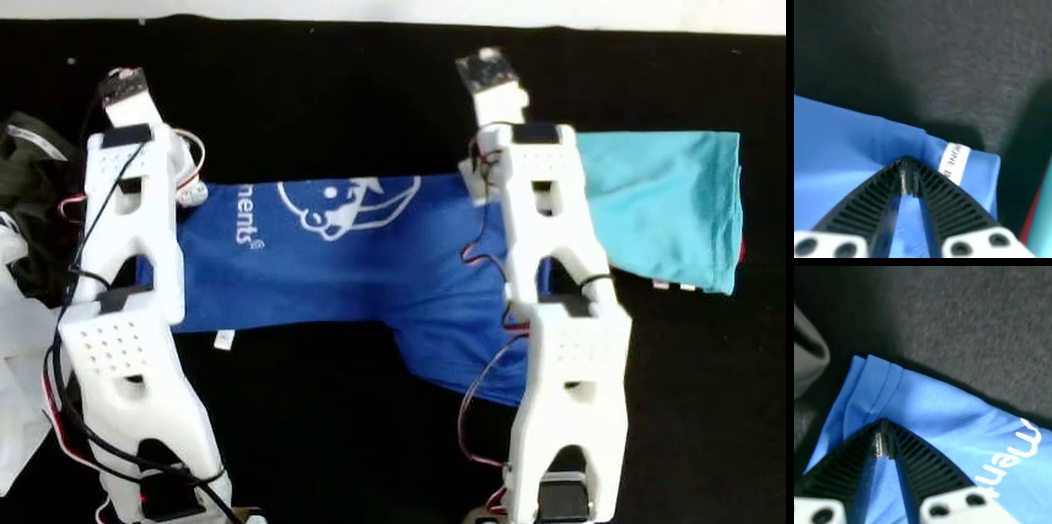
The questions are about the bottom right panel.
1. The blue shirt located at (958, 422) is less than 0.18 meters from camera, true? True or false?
true
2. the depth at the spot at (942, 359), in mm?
139 millimeters
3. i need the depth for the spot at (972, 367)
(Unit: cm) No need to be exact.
14 centimeters
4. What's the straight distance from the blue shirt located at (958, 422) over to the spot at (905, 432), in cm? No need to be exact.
4 centimeters
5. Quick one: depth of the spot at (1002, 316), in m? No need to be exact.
0.14 meters
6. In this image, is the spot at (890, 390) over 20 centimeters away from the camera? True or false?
false
